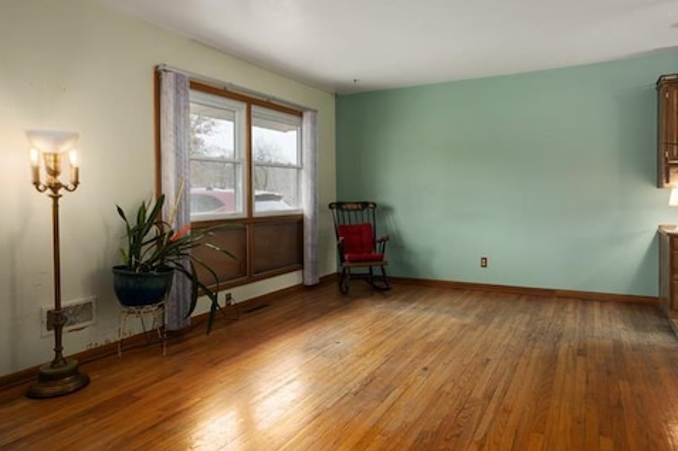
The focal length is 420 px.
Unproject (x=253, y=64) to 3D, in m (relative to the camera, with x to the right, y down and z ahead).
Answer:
(-0.87, -1.67, 4.39)

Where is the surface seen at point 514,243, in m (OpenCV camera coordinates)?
(2.02, 0.20, 4.65)

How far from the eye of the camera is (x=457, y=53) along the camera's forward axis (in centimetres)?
391

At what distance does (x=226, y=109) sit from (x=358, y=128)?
196 centimetres

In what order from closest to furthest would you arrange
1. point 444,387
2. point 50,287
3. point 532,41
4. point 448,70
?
point 444,387, point 50,287, point 532,41, point 448,70

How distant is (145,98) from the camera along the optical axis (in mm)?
3468

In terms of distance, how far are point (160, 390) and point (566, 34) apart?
4010 millimetres

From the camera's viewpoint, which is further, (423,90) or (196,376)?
(423,90)

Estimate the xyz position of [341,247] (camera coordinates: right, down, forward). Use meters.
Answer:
(0.05, 0.25, 4.91)

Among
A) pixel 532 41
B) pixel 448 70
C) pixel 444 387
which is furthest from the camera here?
pixel 448 70

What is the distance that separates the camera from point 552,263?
445 centimetres

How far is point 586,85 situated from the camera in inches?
163

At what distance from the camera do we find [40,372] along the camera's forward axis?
268 centimetres

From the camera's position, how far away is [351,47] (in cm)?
382

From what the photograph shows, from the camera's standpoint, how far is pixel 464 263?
196 inches

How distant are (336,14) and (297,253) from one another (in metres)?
2.88

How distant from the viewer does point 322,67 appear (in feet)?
14.7

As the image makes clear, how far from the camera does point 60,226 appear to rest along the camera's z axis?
9.83 ft

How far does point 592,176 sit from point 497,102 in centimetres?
133

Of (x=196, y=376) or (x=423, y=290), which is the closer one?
(x=196, y=376)

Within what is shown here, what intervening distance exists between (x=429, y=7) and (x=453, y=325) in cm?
257

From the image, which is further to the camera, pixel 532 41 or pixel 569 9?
pixel 532 41

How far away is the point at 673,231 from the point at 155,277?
4.06 m
